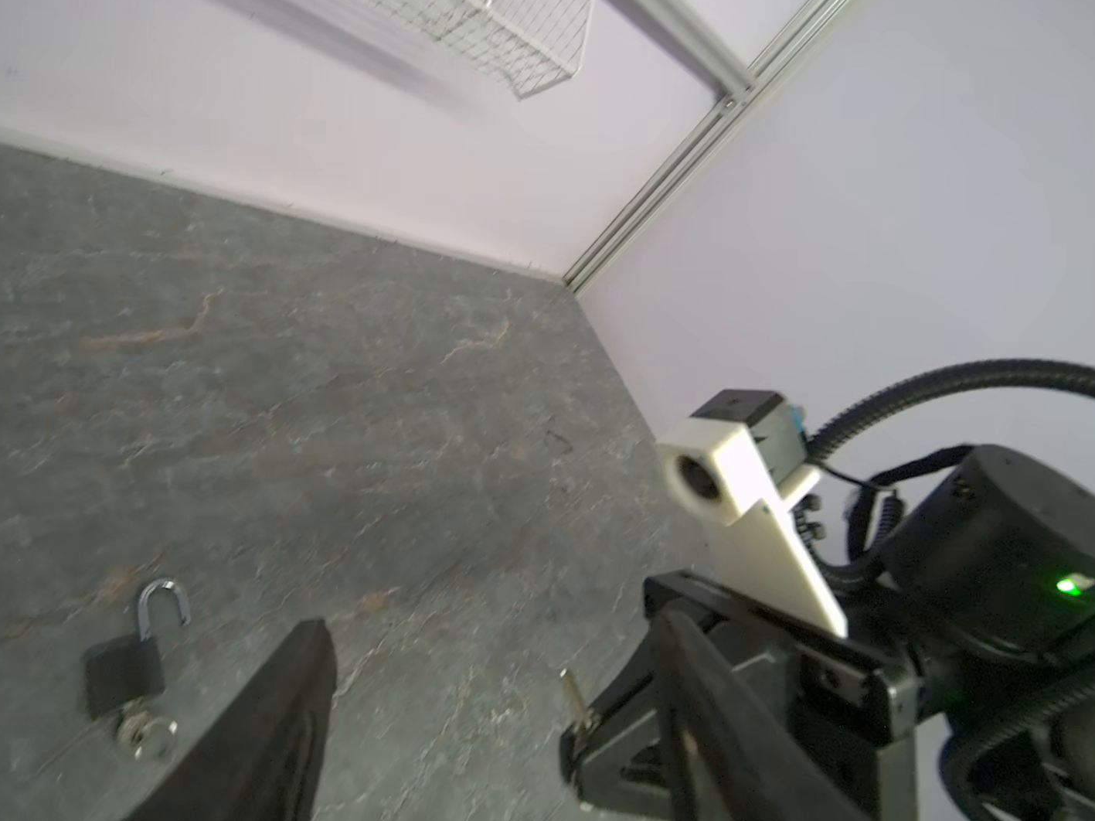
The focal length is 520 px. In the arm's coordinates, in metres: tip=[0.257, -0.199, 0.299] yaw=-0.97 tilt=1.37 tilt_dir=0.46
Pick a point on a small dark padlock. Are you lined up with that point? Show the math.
Small dark padlock: at (121, 664)
Going straight down, the gripper lands: below the image
Error right in the image: about -0.044 m
Error up in the image: about 0.074 m
Image right, in the arm's axes = (cos(yaw), sin(yaw)) = (cos(-0.97), sin(-0.97)) = (0.565, -0.825)
Image up, in the arm's axes = (-sin(yaw), cos(yaw)) = (0.825, 0.565)
Move = error right * image right + error up * image up = -0.044 * (0.565, -0.825) + 0.074 * (0.825, 0.565) = (0.036, 0.078) m
Goal = tip + move = (0.257, -0.199) + (0.036, 0.078) = (0.293, -0.121) m
Length of the move = sqrt(0.036^2 + 0.078^2) = 0.086 m
Lined up (within 0.02 m)? 0.086 >= 0.02, so no
